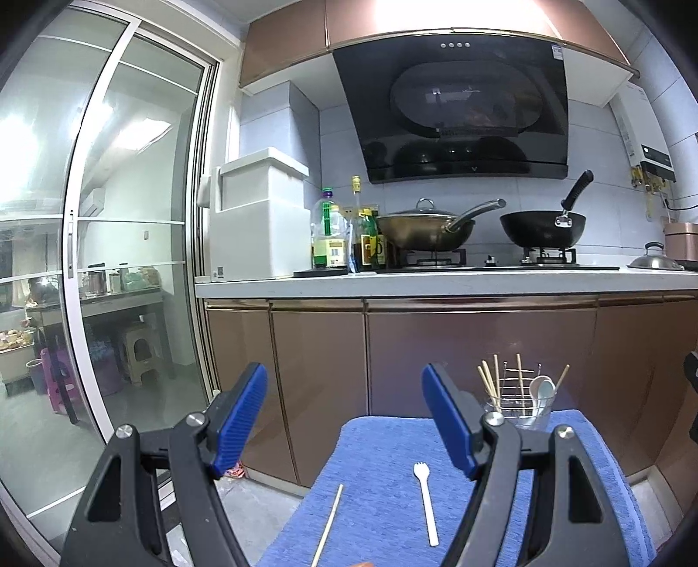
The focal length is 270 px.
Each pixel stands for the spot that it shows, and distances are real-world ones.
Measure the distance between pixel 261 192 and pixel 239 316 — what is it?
35.6 cm

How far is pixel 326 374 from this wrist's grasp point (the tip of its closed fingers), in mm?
549

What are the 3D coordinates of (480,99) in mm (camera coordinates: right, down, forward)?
(438, -630, 613)

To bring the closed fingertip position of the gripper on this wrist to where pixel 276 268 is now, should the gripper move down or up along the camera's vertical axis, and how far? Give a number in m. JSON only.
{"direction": "up", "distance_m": 0.101}

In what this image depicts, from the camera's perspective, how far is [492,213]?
952mm

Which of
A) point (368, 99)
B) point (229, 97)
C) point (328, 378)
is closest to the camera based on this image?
point (328, 378)

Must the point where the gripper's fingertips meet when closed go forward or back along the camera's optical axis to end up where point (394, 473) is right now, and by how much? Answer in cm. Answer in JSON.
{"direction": "forward", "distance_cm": 26.9}

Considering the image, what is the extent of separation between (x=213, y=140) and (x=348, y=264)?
823 millimetres

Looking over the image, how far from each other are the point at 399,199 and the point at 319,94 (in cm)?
63.0

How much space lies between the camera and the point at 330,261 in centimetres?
81.4

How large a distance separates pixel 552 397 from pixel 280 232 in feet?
2.40

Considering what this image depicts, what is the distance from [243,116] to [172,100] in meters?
0.35

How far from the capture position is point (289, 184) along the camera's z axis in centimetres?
74.8

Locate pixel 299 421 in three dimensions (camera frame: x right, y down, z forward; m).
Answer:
(-0.131, 0.369, 0.704)

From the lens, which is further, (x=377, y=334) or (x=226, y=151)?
(x=226, y=151)

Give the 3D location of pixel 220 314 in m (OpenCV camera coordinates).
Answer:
(-0.382, 0.063, 0.755)

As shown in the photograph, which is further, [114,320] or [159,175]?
[159,175]

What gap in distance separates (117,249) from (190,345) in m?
0.50

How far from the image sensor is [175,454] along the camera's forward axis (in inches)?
2.17

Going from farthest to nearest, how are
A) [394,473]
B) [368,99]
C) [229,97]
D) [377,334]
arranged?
[229,97]
[368,99]
[377,334]
[394,473]

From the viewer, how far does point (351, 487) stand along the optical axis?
375 mm

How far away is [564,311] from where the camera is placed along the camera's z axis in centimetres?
43.7

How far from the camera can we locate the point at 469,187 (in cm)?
96.6

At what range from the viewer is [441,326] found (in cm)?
54.1

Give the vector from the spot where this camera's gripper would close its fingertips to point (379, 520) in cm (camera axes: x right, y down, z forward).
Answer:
(5.1, 30.6, 16.2)

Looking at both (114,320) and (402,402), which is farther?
(114,320)

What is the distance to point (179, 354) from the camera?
920 mm
